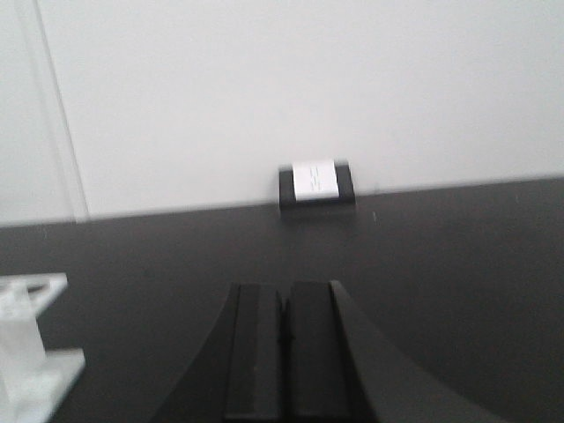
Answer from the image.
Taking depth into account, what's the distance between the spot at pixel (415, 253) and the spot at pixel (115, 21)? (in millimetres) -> Approximately 700 millimetres.
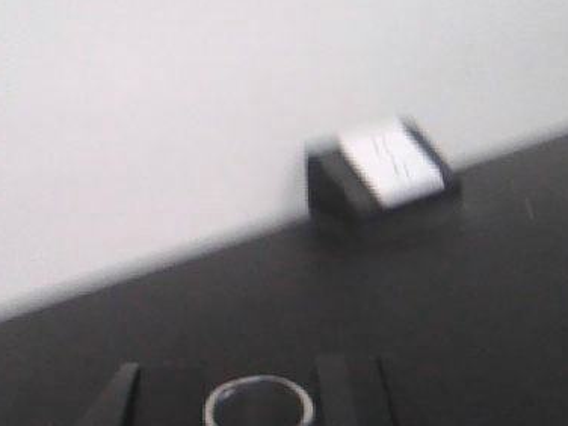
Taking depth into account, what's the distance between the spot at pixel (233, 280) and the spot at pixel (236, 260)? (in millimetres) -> Approximately 42 millimetres.
